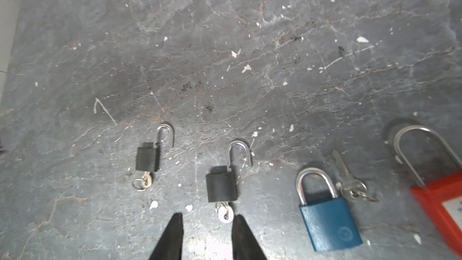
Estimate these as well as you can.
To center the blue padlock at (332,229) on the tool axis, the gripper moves 106 millimetres to the right and 63 millimetres down.
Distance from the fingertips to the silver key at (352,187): 148 millimetres.
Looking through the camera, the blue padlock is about 156 millimetres away.
